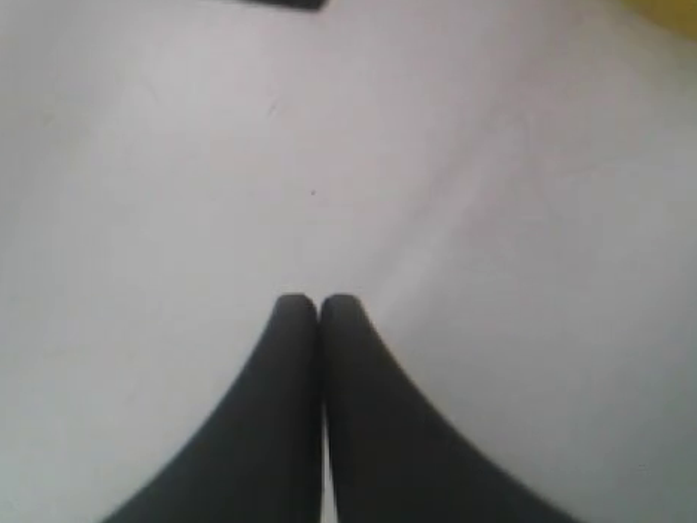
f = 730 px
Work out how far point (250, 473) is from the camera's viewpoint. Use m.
0.072

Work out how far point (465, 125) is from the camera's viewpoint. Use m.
0.153

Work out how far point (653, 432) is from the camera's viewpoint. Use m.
0.147

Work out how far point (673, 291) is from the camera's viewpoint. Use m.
0.147

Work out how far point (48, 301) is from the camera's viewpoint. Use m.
0.163

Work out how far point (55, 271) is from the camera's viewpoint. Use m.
0.163

